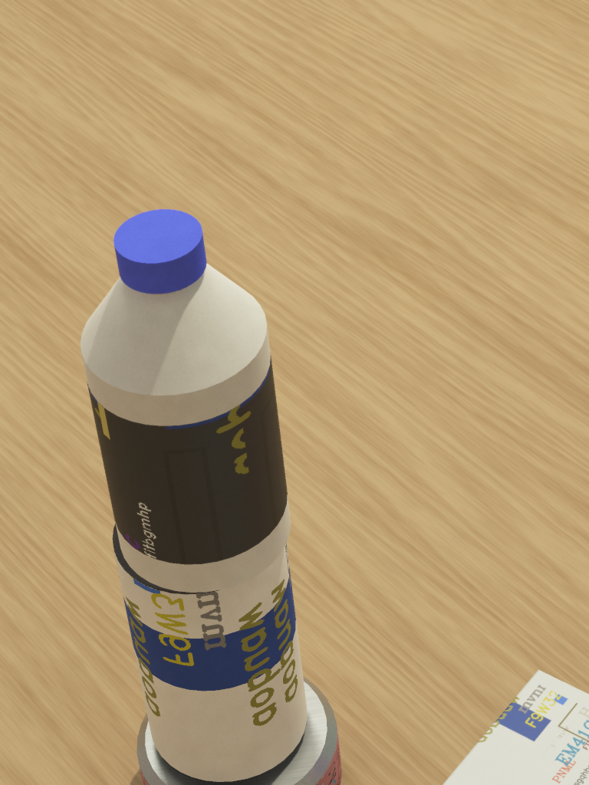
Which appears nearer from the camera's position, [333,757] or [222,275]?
[222,275]

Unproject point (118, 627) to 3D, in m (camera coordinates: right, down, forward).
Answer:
(-0.082, 0.110, 0.958)

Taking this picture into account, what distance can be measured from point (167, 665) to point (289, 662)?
0.169 feet

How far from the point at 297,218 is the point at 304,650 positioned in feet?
1.088

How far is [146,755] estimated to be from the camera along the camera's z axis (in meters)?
0.855

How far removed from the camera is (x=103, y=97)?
4.266 feet

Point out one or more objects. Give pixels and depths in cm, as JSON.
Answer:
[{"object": "bottle", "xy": [185, 412], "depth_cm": 69.6}]

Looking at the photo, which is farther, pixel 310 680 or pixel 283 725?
pixel 310 680

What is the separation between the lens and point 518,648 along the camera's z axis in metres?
0.927

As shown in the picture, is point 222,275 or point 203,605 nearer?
point 222,275

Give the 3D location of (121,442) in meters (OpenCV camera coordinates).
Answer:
(-0.060, 0.018, 0.714)

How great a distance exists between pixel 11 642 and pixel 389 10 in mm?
575

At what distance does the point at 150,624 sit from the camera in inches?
30.76

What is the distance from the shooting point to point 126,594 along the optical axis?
2.577ft

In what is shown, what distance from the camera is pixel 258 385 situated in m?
0.710

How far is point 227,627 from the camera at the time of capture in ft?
2.542

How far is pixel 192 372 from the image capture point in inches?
27.16

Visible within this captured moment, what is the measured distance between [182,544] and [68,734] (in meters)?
0.208
